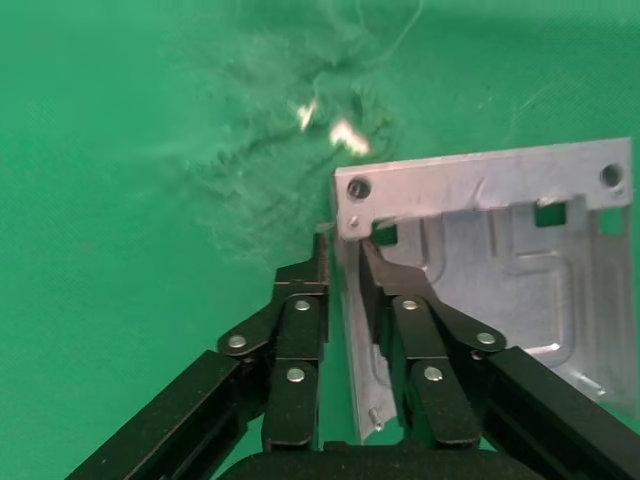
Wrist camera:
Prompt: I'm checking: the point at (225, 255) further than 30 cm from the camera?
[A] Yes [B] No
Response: B

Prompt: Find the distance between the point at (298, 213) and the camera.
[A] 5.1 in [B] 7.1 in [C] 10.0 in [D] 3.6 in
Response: B

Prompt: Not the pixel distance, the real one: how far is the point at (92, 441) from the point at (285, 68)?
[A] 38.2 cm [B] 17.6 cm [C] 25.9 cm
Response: B

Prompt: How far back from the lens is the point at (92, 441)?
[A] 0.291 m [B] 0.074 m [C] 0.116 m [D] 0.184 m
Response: D

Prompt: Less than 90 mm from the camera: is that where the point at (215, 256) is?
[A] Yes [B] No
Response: B

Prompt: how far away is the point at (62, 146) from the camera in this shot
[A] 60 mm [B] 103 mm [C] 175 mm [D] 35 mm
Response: C

